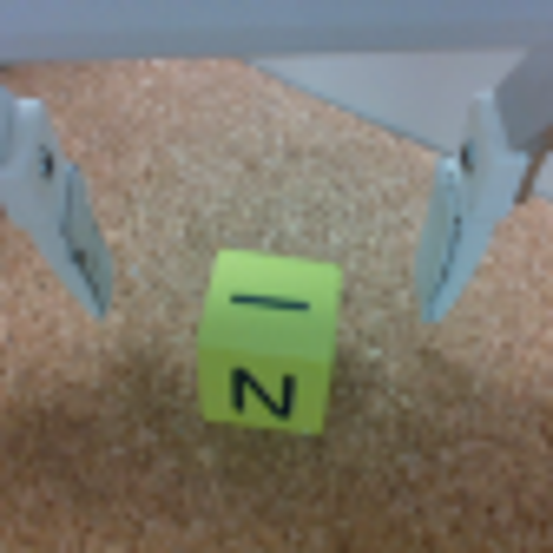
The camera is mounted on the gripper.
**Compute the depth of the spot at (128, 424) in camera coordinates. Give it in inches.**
7.5 in

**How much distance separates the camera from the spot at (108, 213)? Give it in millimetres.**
248 mm

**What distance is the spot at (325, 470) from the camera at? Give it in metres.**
0.183 m

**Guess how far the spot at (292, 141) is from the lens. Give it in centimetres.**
28.3 cm

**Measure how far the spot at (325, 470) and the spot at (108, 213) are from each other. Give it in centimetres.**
12.3 cm

